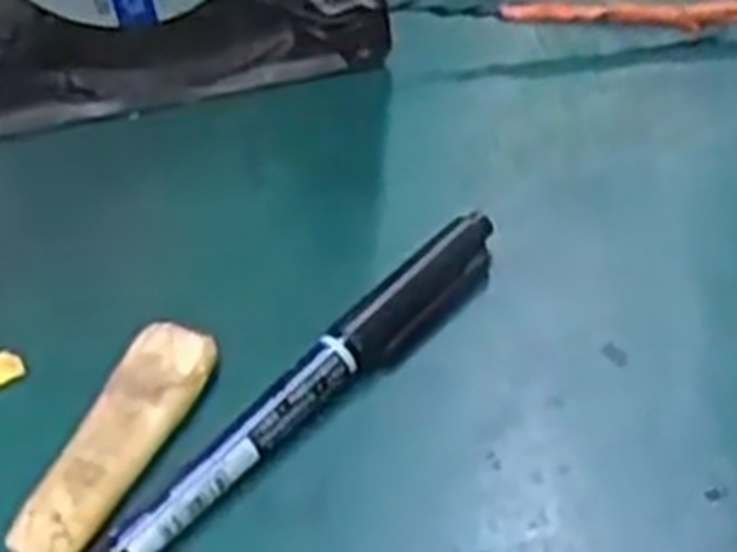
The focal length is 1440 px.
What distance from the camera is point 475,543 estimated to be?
296 millimetres

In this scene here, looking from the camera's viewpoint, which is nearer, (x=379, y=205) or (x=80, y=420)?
(x=80, y=420)

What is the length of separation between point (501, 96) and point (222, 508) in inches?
5.41

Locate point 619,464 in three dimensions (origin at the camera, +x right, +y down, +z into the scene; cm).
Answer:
(5.3, 4.0, 30.4)

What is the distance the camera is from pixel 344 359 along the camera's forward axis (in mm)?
317

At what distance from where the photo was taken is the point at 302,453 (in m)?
0.311

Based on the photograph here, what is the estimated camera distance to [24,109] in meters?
0.381

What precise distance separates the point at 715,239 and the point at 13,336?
0.550 ft

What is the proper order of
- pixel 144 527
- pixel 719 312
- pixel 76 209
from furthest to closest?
pixel 76 209, pixel 719 312, pixel 144 527

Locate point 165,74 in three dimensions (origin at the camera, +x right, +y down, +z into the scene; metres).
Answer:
(-0.054, -0.054, 0.388)

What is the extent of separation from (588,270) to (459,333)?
0.035m

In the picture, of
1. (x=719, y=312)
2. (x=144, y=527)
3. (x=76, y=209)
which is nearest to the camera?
(x=144, y=527)

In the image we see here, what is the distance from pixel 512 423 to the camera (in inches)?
12.30

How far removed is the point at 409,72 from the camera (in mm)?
380

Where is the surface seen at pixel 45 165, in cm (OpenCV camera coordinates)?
(-8.4, -2.9, 37.9)

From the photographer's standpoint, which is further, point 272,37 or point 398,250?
point 272,37

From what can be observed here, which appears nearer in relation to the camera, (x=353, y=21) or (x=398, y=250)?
(x=398, y=250)

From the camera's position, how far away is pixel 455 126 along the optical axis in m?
0.371

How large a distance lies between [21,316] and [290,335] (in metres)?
0.068

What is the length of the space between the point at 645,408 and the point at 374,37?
12.6 centimetres

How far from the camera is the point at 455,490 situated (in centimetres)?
30.3

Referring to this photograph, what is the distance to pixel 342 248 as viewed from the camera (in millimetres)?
345
